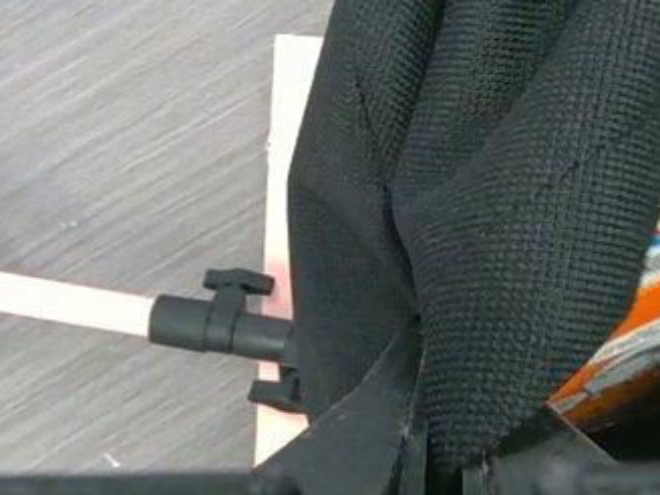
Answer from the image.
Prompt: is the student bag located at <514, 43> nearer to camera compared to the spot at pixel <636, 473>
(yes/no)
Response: No

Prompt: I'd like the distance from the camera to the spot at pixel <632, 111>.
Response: Around 9.7 cm

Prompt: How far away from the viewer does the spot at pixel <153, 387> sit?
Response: Around 51.7 cm

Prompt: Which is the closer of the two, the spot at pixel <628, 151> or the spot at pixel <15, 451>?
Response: The spot at pixel <628, 151>

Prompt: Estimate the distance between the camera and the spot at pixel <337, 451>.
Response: Around 8.6 cm

